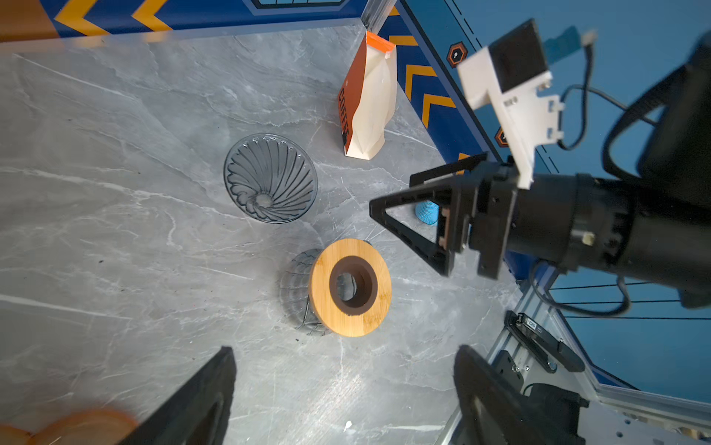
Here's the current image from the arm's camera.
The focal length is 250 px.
spatial distance the surface at x=467, y=206 to the coffee bag at x=367, y=100: 0.292 metres.
Distance (the surface at x=487, y=214, the surface at x=272, y=349): 0.294 metres.
the surface at x=203, y=281 z-depth: 0.309 metres.
the surface at x=55, y=152 depth estimate: 0.282 metres.
depth to the coffee bag at x=367, y=100: 0.395 metres.
nearest pick (the surface at x=467, y=206, the surface at x=261, y=418): The surface at x=467, y=206.
distance to the surface at x=287, y=87 minus distance to the surface at x=272, y=349: 0.126 metres.
the surface at x=487, y=214 distance to camera: 0.164 metres.
